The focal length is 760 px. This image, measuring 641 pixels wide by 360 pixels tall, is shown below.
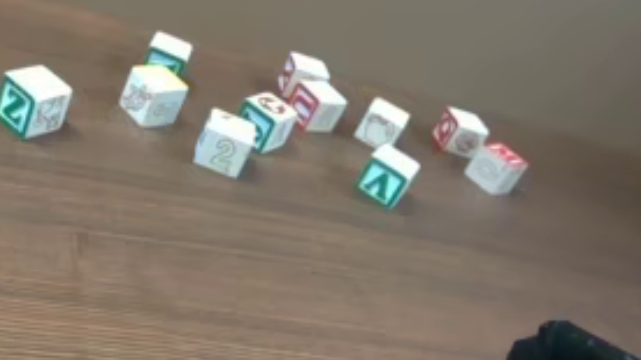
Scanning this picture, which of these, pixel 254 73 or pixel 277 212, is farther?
pixel 254 73

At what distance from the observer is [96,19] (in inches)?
23.28

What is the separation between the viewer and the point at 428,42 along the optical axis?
735 mm

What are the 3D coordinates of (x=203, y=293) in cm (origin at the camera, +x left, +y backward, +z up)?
(6.0, -38.7, -5.8)

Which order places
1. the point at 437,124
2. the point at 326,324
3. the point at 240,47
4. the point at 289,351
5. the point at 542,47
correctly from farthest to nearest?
1. the point at 542,47
2. the point at 437,124
3. the point at 240,47
4. the point at 326,324
5. the point at 289,351

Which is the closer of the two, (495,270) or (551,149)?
(495,270)

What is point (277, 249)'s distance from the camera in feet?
1.475

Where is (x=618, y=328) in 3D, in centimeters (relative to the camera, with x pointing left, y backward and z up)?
(-19.1, -55.9, -9.5)

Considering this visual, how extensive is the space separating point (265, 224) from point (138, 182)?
8.2 cm

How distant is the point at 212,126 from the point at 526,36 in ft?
1.333

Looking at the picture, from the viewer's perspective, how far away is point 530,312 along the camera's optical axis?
52.4cm

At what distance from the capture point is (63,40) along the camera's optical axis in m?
0.537

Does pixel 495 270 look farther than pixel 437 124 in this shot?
No

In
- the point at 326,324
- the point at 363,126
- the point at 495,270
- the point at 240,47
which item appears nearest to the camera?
the point at 326,324

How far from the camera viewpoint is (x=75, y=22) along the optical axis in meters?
0.570

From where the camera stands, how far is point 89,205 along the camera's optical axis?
39.9 centimetres

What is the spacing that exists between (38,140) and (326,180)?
20.9 cm

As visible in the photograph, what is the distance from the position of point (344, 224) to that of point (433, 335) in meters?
0.092

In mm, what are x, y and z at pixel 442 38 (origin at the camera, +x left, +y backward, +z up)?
(-111, -736, 135)

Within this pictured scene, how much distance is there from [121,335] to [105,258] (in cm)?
4.8

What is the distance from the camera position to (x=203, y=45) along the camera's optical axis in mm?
655

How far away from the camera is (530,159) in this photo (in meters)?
0.757
